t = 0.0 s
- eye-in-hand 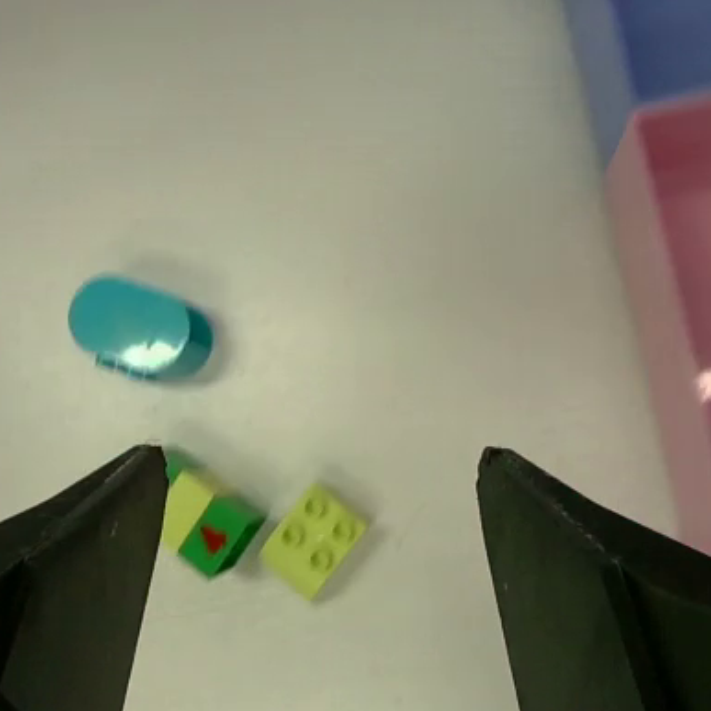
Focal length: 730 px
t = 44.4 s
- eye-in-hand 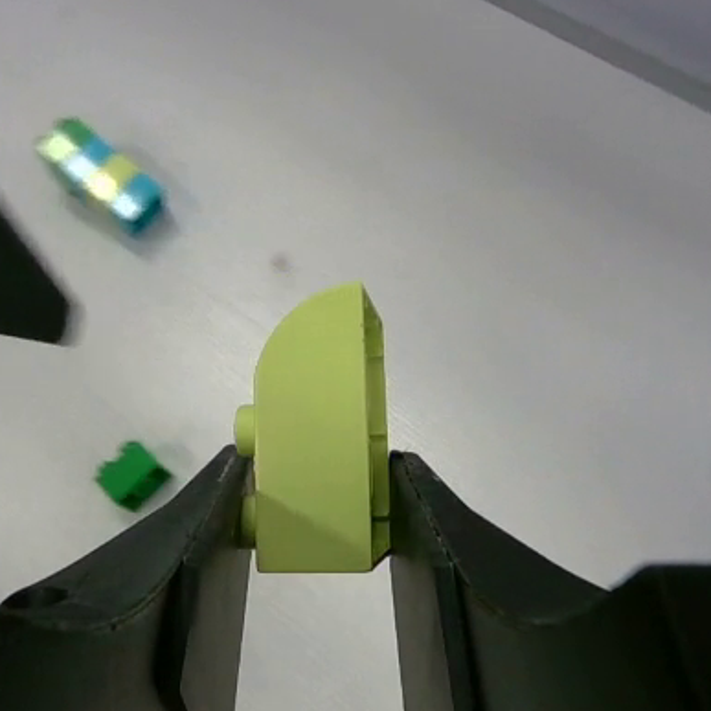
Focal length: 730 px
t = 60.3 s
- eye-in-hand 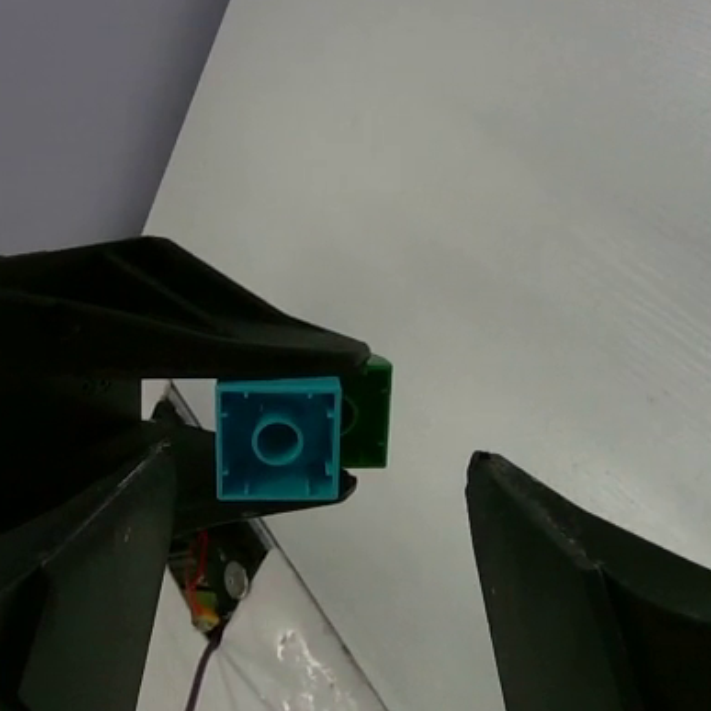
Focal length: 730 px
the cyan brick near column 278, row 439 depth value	18.8 cm.
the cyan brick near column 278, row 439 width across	3.1 cm.
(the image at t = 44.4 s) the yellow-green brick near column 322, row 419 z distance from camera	12.5 cm.
